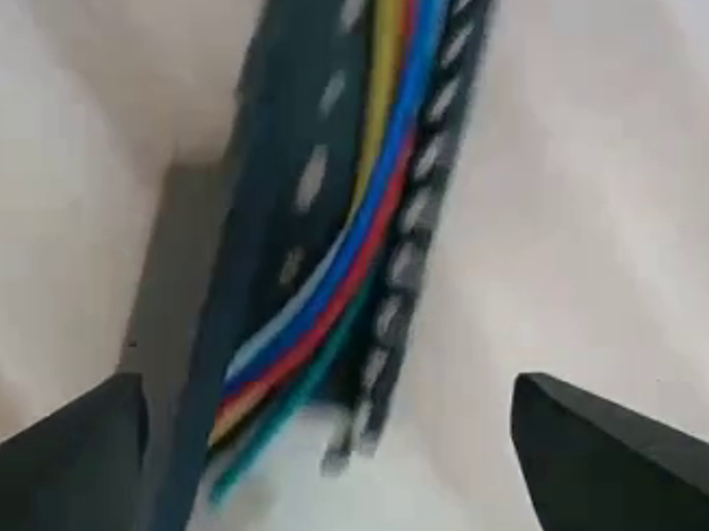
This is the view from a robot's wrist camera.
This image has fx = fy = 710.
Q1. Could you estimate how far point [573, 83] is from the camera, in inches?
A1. Approx. 8.3 inches

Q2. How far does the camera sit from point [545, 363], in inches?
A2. Approx. 8.5 inches

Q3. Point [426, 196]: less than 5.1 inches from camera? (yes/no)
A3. No

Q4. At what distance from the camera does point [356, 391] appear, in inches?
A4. Approx. 8.1 inches

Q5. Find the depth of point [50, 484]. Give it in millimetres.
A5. Approx. 67 millimetres

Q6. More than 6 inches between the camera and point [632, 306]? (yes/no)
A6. Yes

